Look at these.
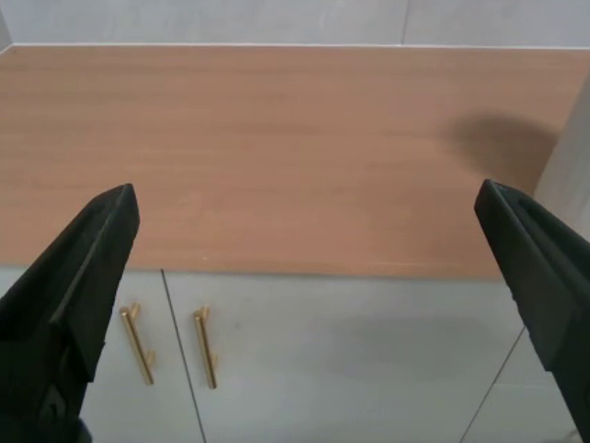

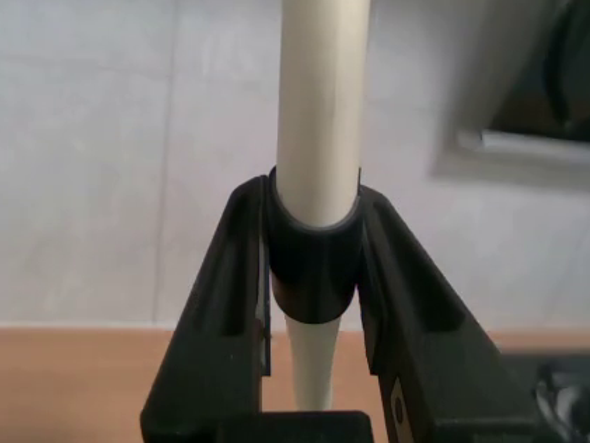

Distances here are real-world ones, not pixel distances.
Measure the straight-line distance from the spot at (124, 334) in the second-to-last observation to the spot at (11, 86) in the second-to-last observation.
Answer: 484 mm.
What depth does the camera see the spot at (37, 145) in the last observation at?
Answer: 589 mm.
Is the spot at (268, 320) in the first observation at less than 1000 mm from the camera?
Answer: Yes.
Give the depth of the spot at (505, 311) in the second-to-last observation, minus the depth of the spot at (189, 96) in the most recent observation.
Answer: -127 mm.
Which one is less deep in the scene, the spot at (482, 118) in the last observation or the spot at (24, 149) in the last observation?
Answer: The spot at (24, 149) in the last observation.
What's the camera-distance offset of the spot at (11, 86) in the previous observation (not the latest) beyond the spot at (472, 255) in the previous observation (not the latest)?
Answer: 286 mm.
